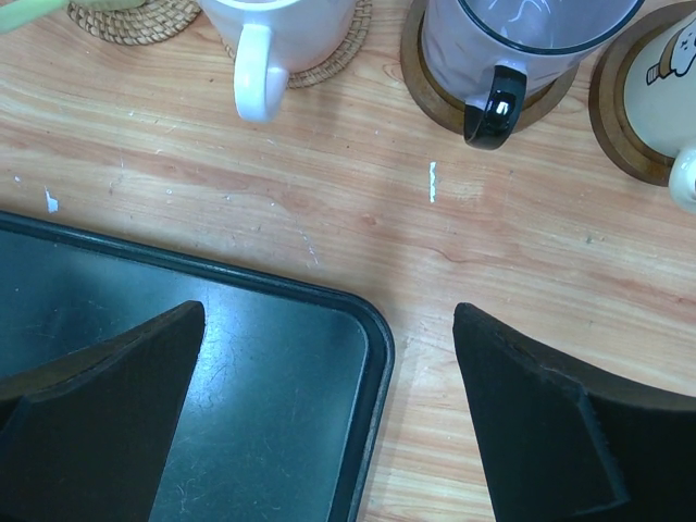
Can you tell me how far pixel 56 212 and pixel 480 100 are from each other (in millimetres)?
279

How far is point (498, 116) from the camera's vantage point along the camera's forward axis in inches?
7.36

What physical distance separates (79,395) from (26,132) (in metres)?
0.277

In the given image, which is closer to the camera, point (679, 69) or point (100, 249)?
point (679, 69)

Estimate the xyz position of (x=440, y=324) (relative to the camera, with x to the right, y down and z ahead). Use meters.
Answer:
(0.063, 0.043, 0.276)

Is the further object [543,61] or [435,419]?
[435,419]

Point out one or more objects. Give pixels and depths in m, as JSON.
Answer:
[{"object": "greyish purple cup", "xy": [522, 33], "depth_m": 0.252}]

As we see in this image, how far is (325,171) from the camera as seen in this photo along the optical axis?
27.4 cm

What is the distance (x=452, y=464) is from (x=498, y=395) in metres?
0.202

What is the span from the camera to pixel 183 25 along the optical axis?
0.268 meters

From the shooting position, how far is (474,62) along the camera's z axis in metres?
0.199

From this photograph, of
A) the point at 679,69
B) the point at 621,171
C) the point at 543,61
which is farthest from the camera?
the point at 621,171

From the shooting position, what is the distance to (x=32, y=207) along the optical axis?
28.0 centimetres

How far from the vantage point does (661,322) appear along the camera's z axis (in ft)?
0.890

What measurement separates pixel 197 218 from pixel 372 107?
5.30 inches

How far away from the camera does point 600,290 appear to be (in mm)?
272

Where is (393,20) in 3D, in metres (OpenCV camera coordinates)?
(0.031, -0.152, 0.268)

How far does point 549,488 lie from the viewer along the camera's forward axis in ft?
0.268
